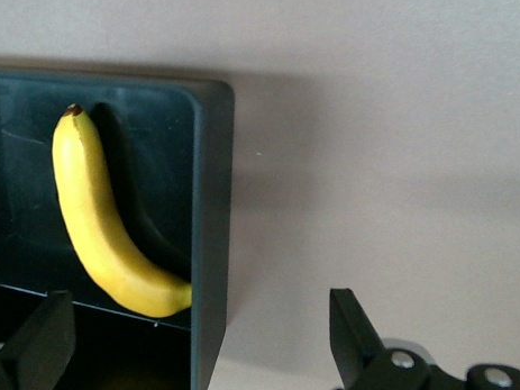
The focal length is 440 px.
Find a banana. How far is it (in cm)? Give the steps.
Pixel: (149, 290)
Edges: (52, 136), (162, 317)
Span in the image = √((162 − 52)² + (317 − 136)²) = 212 px
Physical span ≈ 16.6 cm
Distance = focal length × physical span ÷ span in the image = 440 × 16.6 ÷ 212 = 34.5 cm
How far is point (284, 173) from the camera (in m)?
0.323
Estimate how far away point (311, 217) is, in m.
0.326
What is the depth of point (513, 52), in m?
0.264
